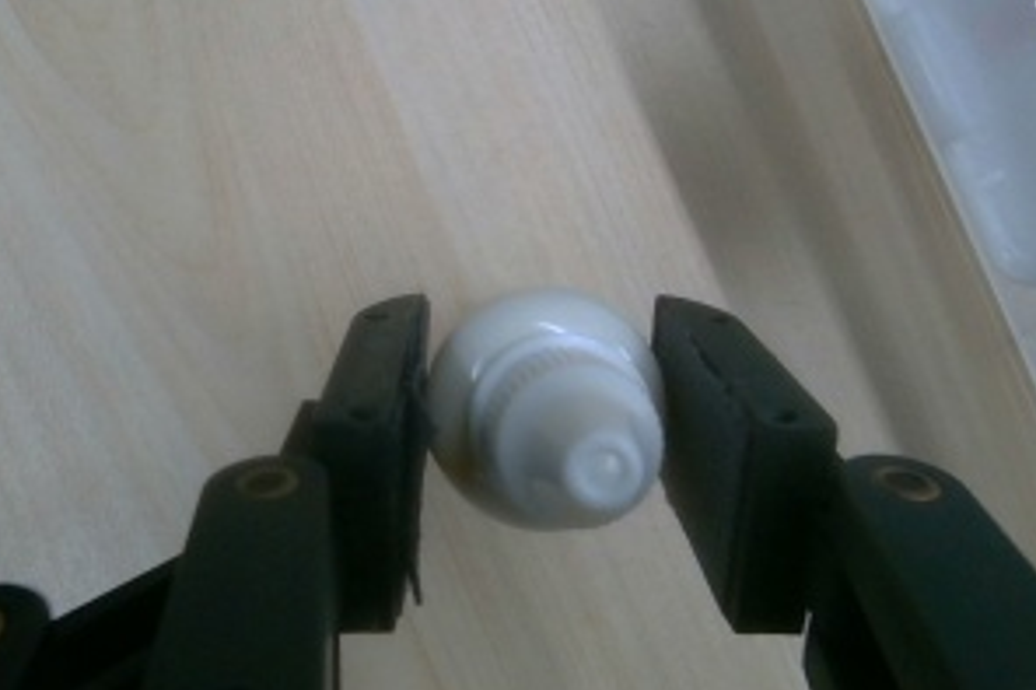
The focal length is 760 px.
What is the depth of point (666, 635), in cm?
15.6
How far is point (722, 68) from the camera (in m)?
0.16
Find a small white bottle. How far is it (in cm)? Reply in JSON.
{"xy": [544, 383], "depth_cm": 8.2}
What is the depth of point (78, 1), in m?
0.15
